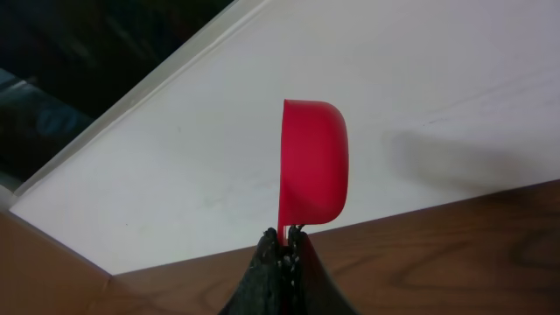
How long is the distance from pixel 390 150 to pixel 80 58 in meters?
1.21

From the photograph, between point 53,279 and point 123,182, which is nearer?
point 123,182

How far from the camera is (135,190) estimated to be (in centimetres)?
57.7

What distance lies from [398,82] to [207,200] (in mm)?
386

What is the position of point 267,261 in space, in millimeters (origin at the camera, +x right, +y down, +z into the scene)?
(-3, 30, 80)

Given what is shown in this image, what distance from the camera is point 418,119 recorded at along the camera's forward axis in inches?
13.40

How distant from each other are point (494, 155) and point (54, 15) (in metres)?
1.36

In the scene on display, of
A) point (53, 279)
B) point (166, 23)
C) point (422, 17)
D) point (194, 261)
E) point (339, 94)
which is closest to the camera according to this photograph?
point (422, 17)

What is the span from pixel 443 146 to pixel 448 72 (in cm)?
9.9

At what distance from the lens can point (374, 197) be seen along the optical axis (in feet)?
1.43

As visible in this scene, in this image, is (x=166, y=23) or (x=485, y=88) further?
(x=166, y=23)

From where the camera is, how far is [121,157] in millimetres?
521

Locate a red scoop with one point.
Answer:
(312, 171)

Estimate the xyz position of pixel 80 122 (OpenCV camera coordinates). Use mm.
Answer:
(-482, -81, 691)

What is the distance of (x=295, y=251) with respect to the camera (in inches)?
3.06

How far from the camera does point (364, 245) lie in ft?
1.44

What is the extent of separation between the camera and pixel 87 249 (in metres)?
0.84

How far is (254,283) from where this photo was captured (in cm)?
6.8
